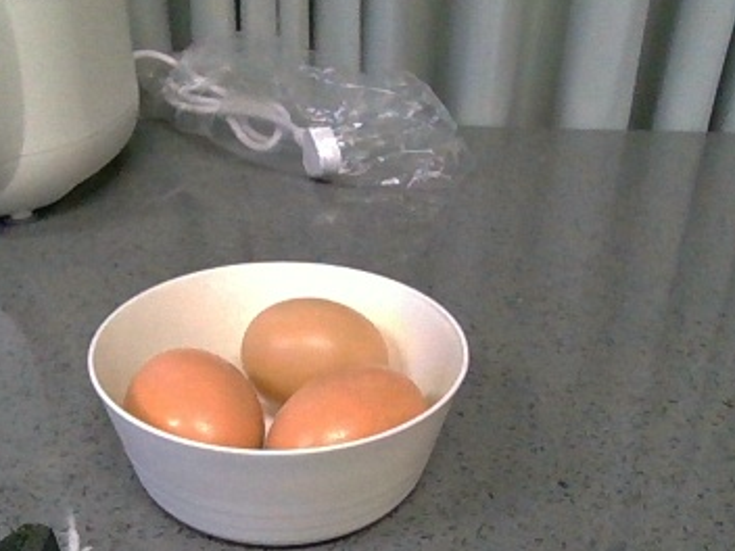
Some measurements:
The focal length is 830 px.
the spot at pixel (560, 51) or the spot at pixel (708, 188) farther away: the spot at pixel (560, 51)
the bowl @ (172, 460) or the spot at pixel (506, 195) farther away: the spot at pixel (506, 195)
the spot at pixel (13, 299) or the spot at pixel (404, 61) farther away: the spot at pixel (404, 61)
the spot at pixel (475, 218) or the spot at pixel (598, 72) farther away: the spot at pixel (598, 72)
